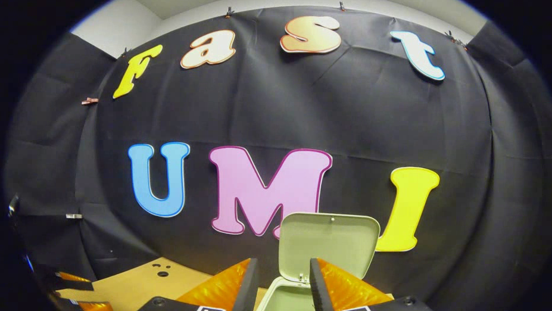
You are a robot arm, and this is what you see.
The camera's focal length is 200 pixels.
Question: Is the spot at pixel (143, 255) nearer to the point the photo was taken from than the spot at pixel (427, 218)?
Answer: No

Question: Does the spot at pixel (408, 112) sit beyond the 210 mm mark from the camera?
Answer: Yes

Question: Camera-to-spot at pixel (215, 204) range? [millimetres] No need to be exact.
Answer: Looking through the camera, the spot at pixel (215, 204) is about 556 mm away.

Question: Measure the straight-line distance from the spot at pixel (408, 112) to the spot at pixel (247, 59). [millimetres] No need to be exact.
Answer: Going straight from the spot at pixel (408, 112) to the spot at pixel (247, 59) covers 511 mm.

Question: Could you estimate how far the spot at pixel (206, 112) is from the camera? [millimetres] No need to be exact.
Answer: The z-distance from the camera to the spot at pixel (206, 112) is 559 mm.

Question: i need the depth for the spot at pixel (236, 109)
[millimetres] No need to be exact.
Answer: As far as I can tell, the spot at pixel (236, 109) is 541 mm from the camera.

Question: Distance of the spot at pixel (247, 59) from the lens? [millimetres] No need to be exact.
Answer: In this image, the depth of the spot at pixel (247, 59) is roughly 542 mm.

